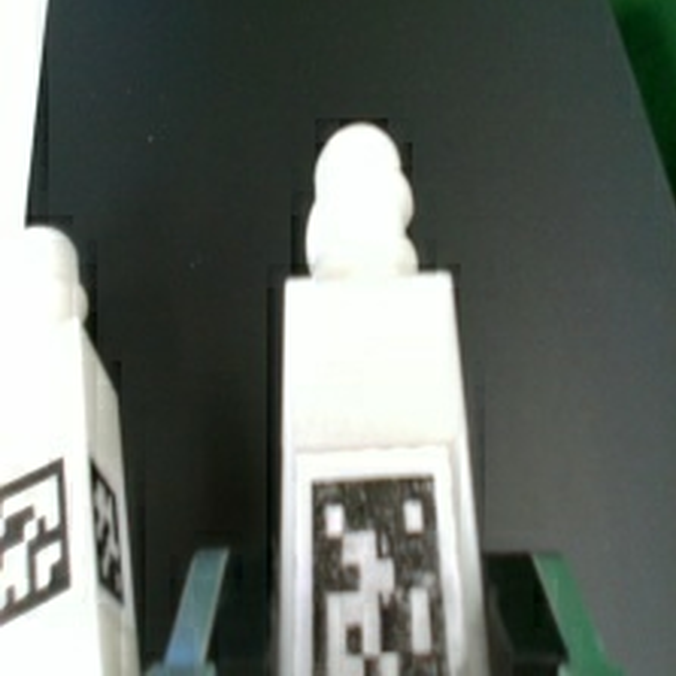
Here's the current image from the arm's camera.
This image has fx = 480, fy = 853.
range to the surface at (4, 174) (millimetres): 177
the surface at (68, 92) observed depth (millimetres): 190
distance camera to the surface at (101, 186) (millimetres): 178
which farther the surface at (431, 216) vs the surface at (592, 43): surface at (592, 43)
